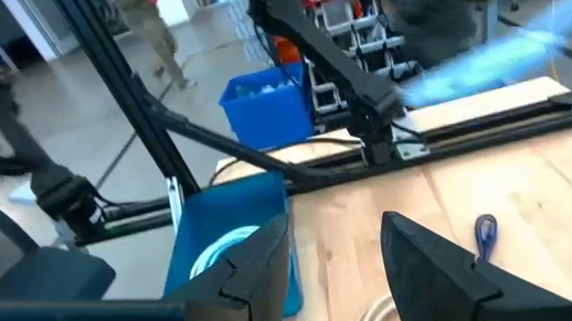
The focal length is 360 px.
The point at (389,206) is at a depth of 577 mm.
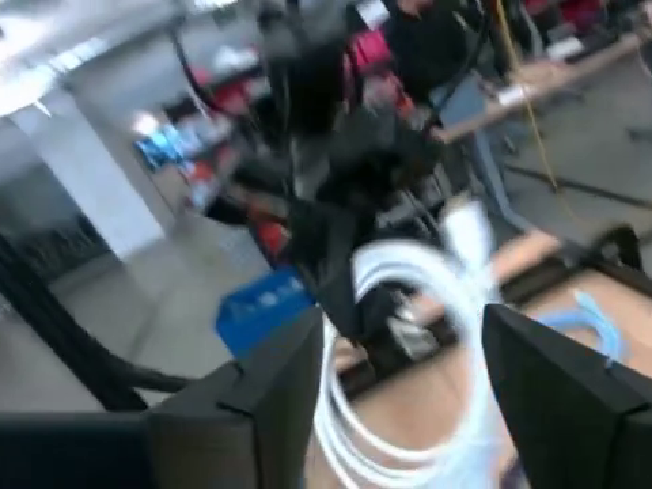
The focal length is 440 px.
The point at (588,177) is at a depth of 2817 mm.
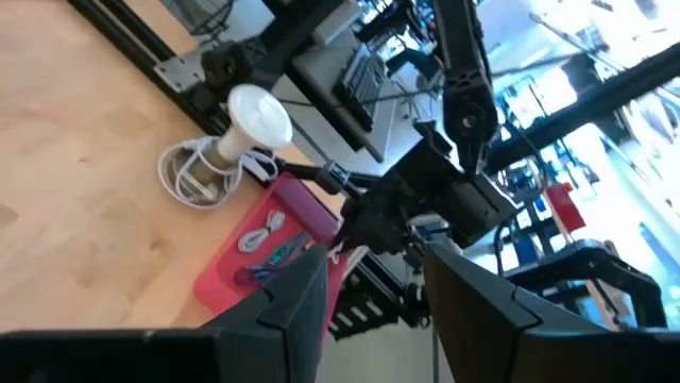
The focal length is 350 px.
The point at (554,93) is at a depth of 4148 mm.
